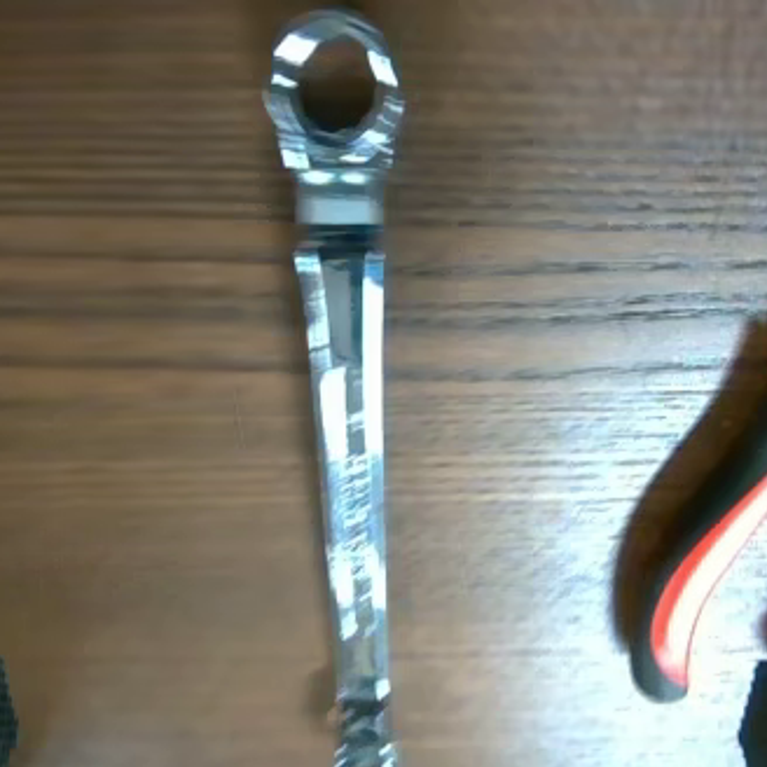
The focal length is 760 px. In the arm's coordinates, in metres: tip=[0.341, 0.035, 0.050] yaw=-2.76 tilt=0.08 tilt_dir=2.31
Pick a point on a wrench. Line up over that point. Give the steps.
Wrench: at (340, 162)
Where the gripper would land: (370, 467)
Error right in the picture ≈ -0.005 m
Error up in the picture ≈ 0.055 m
Picture right, in the arm's axes = (cos(yaw), sin(yaw)) = (cos(-2.76), sin(-2.76)) = (-0.928, -0.372)
Picture up, in the arm's axes = (-sin(yaw), cos(yaw)) = (0.372, -0.928)
Move = error right * picture right + error up * picture up = -0.005 * (-0.928, -0.372) + 0.055 * (0.372, -0.928) = (0.025, -0.049) m
Goal = tip + move = (0.341, 0.035) + (0.025, -0.049) = (0.366, -0.014) m
Length of the move = sqrt(0.025^2 + (-0.049)^2) = 0.055 m
Lined up before the move (within 0.02 m)? 0.055 >= 0.02, so no
